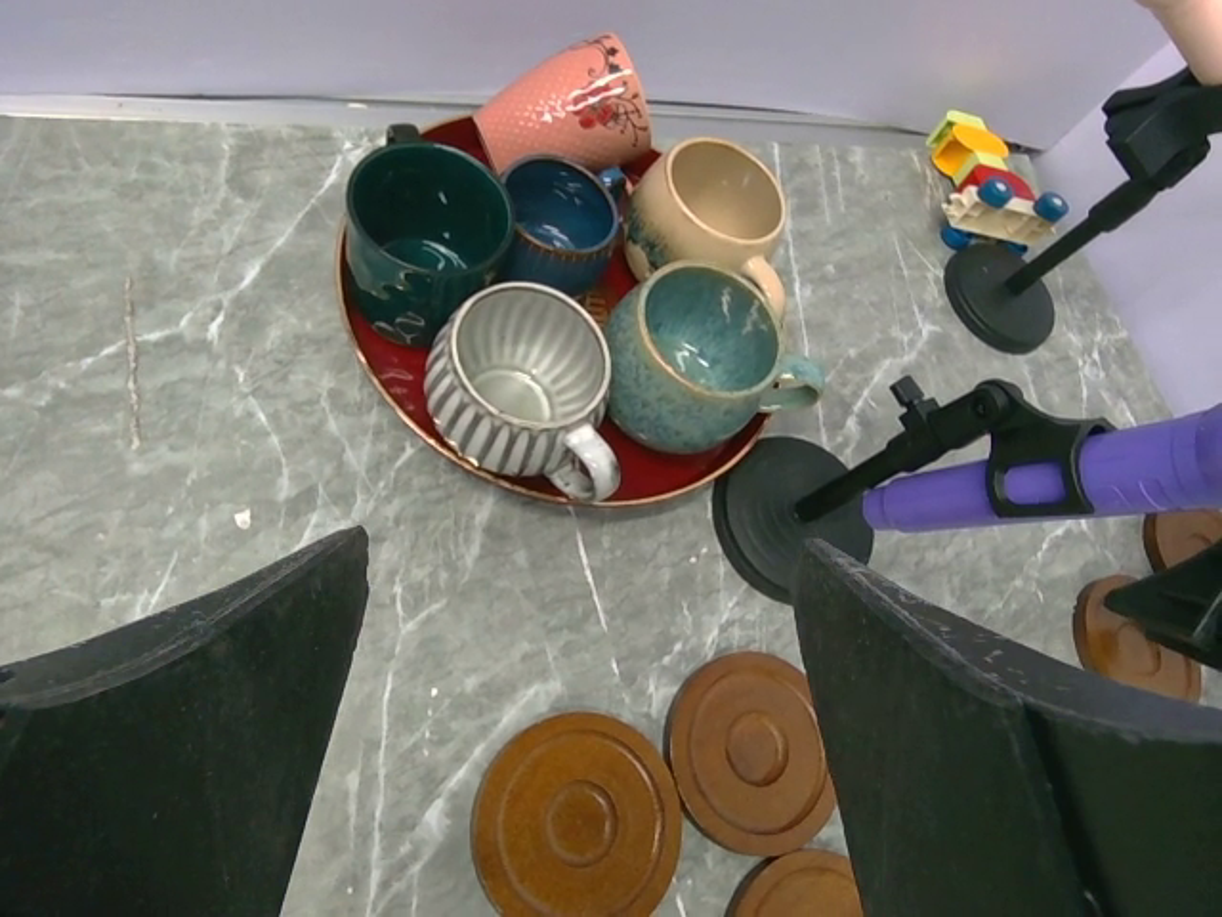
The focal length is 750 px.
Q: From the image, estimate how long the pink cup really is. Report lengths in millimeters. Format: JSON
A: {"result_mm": 105}
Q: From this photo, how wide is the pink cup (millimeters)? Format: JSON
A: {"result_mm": 66}
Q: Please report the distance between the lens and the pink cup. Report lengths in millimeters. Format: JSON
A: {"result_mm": 467}
